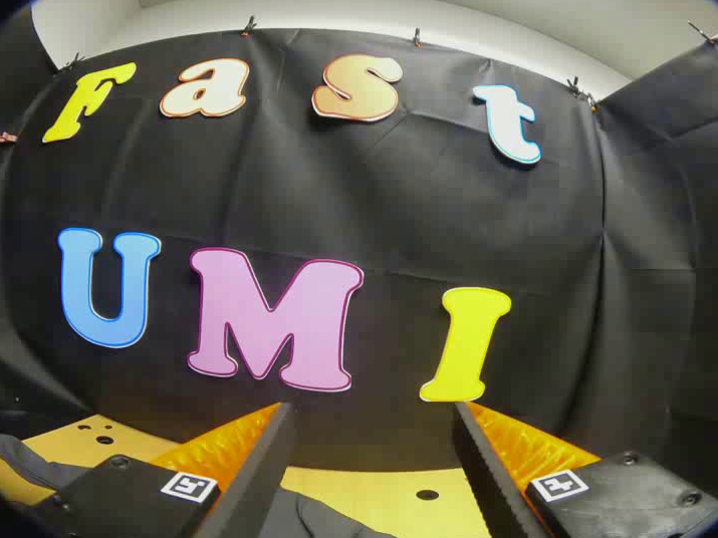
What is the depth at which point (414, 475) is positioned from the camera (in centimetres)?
68.8

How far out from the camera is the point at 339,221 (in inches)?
25.83

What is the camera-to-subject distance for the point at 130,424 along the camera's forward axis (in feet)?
2.118

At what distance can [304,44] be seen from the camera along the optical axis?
691 mm

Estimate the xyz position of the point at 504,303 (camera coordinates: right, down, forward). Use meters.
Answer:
(0.326, 0.089, 0.666)

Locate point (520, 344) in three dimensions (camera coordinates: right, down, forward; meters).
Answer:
(0.382, 0.205, 0.675)

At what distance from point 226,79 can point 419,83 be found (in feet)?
1.659

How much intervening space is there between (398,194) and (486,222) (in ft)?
0.706

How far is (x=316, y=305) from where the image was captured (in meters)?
0.632

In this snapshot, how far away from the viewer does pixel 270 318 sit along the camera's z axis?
0.626 m

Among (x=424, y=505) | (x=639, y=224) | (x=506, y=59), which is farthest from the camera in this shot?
(x=506, y=59)

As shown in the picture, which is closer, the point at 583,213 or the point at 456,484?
the point at 456,484

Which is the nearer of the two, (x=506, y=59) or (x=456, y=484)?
(x=456, y=484)

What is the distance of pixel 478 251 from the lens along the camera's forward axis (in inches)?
26.53

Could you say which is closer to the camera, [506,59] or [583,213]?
[583,213]

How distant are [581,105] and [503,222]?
0.695 meters

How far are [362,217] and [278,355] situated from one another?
37.2 centimetres

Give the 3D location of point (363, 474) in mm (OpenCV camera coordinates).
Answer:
(6, 616, 689)

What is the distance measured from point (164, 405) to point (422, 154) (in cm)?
93.5

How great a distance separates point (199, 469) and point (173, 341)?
66.1 centimetres

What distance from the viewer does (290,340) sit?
0.634m

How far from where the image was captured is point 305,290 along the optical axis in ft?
2.074

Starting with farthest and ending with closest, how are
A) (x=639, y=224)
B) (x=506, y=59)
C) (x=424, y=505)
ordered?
1. (x=506, y=59)
2. (x=639, y=224)
3. (x=424, y=505)
